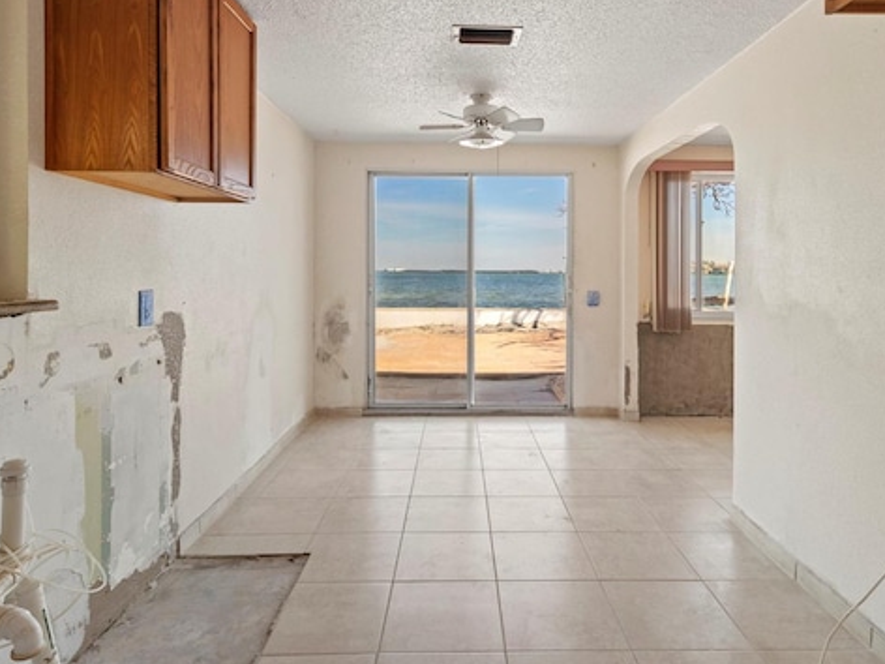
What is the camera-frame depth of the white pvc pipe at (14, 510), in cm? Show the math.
Opposite edges: (13, 458), (13, 551)
True span parallel to the image plane ≈ 24.5 cm
Apparent span = 551 − 458 = 93 px
Focal length ≈ 570 px
Distance = focal length × true span / apparent span = 570 × 24.5 / 93 = 150.2 cm
